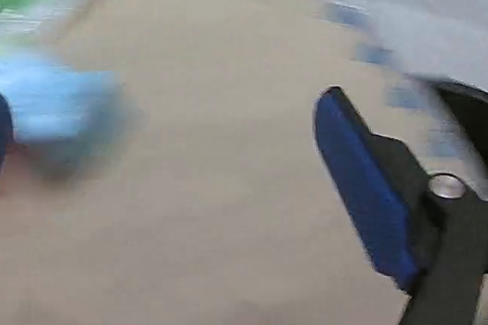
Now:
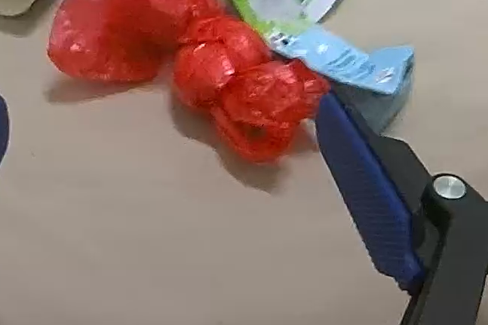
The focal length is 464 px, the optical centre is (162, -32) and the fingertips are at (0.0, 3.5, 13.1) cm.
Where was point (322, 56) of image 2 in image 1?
[22, 87]
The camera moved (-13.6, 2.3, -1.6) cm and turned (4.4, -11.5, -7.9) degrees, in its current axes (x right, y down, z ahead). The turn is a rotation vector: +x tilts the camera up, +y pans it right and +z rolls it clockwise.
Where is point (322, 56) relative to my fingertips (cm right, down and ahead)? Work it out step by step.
Same point in image 1: (22, 87)
Lens distortion: too large to triangulate
Estimated depth ≈ 25.0 cm
Right of the camera ≈ 9.1 cm
Down from the camera ≈ 5.0 cm
Offset = (right, down, depth) - fingertips = (9.1, 5.0, 25.0) - (0.0, 3.5, 13.1) = (9.1, 1.5, 11.9) cm
Between the fingers? no
